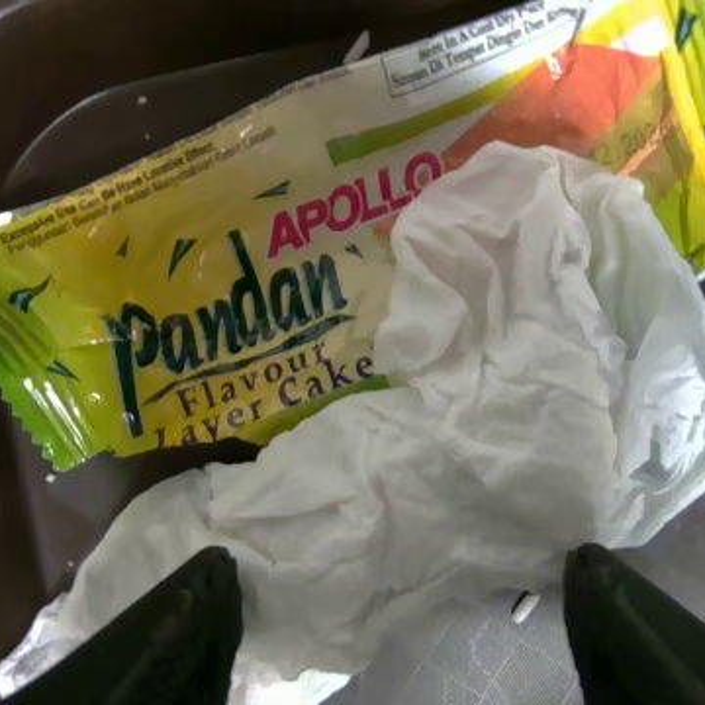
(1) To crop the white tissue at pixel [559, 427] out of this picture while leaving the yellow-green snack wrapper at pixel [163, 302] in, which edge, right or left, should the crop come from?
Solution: Right
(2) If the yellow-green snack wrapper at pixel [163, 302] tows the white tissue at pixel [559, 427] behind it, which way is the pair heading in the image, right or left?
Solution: Left
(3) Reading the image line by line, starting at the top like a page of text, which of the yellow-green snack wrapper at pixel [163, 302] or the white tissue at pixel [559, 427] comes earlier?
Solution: The yellow-green snack wrapper
